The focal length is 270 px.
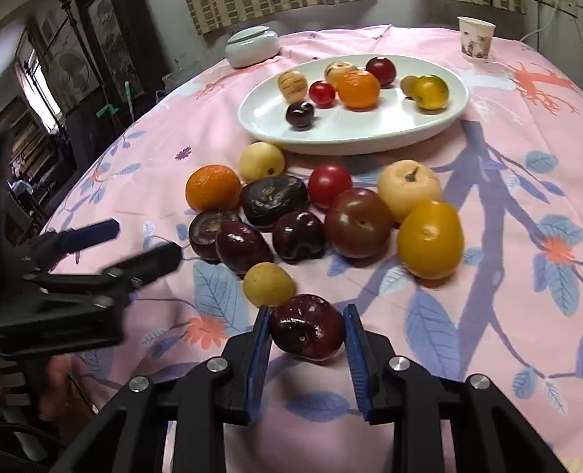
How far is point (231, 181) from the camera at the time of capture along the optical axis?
0.668ft

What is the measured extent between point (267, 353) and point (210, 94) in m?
0.52

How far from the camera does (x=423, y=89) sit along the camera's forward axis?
22.0cm

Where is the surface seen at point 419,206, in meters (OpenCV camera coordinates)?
(0.068, -0.017, 0.135)

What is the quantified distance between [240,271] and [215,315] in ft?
0.10

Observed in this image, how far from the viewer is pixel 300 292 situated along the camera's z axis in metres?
0.16

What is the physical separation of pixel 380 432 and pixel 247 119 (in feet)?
0.96

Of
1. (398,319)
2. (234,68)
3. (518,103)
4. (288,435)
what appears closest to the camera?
(288,435)

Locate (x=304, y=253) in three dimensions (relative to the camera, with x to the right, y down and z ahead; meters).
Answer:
(0.008, 0.010, 0.165)

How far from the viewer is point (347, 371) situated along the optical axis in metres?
0.12

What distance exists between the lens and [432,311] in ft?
0.42

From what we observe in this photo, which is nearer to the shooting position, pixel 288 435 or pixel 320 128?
pixel 288 435

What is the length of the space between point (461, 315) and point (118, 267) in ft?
0.59

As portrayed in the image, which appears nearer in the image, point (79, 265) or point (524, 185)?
point (524, 185)

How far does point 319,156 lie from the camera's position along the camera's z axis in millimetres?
233

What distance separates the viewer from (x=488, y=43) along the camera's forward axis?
0.29m

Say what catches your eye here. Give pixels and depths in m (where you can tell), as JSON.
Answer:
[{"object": "dark red plum", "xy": [306, 327], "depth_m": 0.110}, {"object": "white oval plate", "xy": [356, 130]}, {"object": "orange", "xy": [356, 88], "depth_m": 0.247}]

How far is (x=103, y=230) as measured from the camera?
0.19 meters
